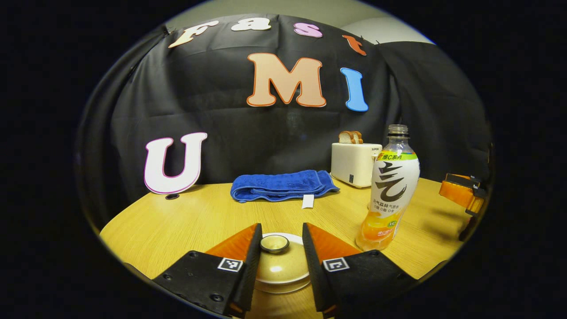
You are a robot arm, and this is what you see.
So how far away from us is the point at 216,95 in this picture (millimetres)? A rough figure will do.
506 mm
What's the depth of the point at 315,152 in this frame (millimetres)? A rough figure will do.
682 mm
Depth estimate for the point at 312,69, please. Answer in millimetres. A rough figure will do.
583 mm
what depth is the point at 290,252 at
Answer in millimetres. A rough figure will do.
104 mm
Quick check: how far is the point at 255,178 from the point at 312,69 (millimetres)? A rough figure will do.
666 mm
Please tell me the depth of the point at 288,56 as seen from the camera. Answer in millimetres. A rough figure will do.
549 mm
